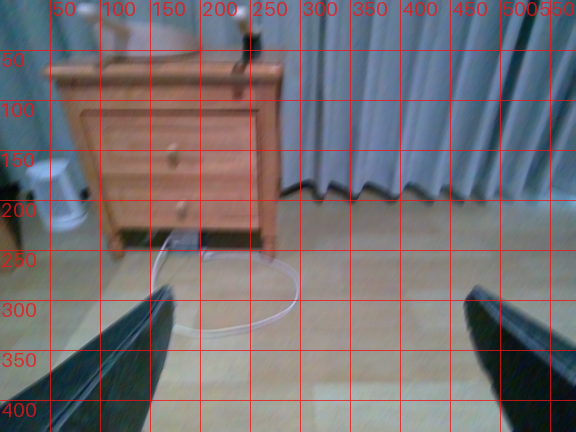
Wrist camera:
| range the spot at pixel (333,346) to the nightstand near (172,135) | 585 mm |
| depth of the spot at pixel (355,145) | 1165 mm |
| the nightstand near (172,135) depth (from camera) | 811 mm |
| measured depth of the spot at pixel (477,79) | 1043 mm |
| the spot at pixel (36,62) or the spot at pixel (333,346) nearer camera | the spot at pixel (333,346) |
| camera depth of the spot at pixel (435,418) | 624 mm |
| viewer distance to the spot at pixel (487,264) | 987 mm |
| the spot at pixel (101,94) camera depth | 752 mm |
